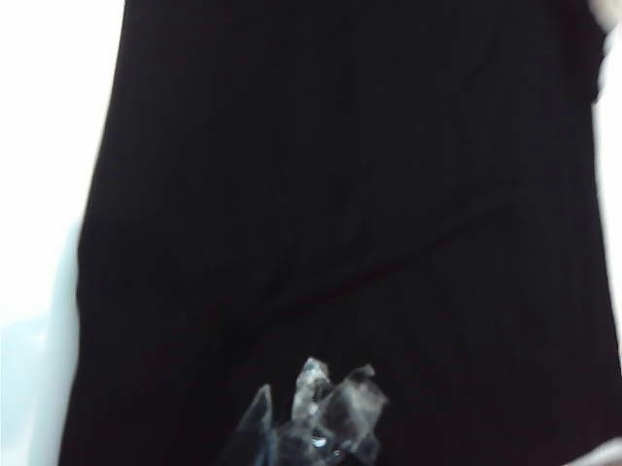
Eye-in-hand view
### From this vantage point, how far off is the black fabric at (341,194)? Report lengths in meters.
The black fabric at (341,194) sits about 0.221 meters away.

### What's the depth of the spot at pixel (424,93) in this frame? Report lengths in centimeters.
Looks like 26.8 centimeters.

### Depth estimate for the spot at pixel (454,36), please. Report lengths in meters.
0.292 meters or so.

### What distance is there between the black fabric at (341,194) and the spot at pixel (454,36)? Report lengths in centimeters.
15.2 centimeters

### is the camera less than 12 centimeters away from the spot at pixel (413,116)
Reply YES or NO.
NO.

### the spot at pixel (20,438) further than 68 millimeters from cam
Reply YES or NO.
YES.

